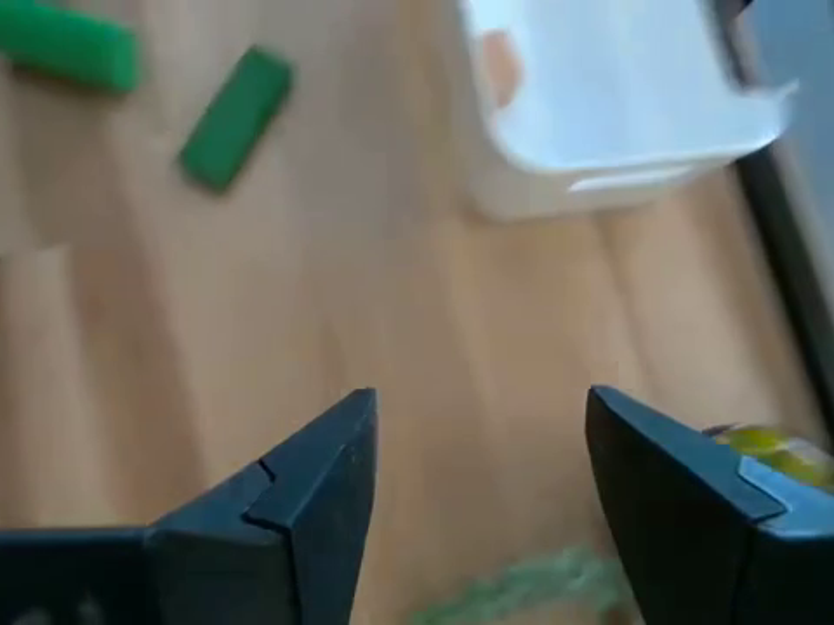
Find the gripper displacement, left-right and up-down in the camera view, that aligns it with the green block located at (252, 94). left: 10.2 centimeters, up: 5.9 centimeters
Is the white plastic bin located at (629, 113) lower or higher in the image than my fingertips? higher
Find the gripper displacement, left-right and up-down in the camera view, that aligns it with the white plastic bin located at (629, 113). right: 10.4 centimeters, up: 4.9 centimeters
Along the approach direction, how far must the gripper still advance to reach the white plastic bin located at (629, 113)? 25.8 centimeters
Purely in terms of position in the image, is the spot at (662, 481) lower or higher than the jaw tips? lower
